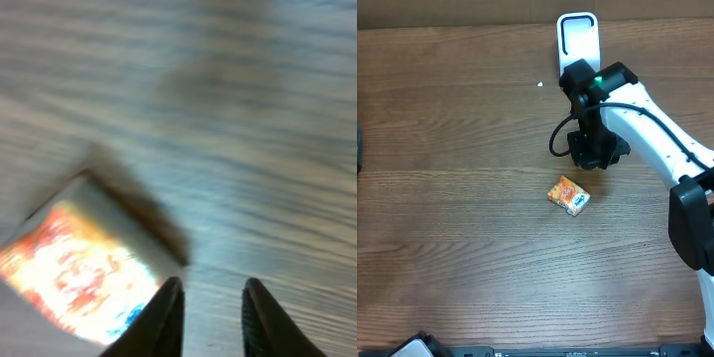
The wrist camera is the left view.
| the box near (80,263) from gripper fingertips | 2.8 inches. |
